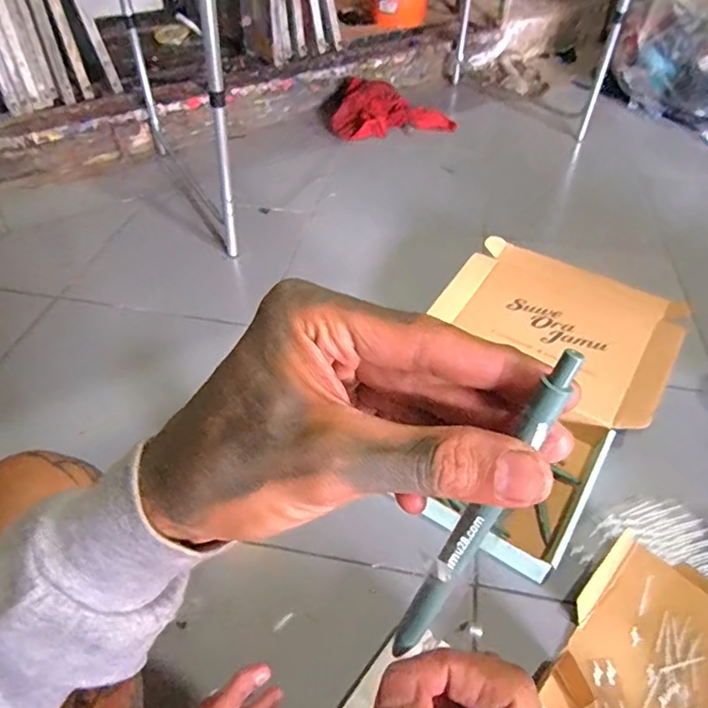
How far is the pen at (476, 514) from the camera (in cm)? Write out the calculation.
Opposite edges: (577, 352), (394, 657)
True span across the line of sight ≈ 12.0 cm
Span in pixels = √((577 − 394)² + (657 − 352)²) = 356 px
Focal length ≈ 550 px
Distance from the camera = focal length × true span ÷ span in pixels = 550 × 12.0 ÷ 356 = 18.5 cm
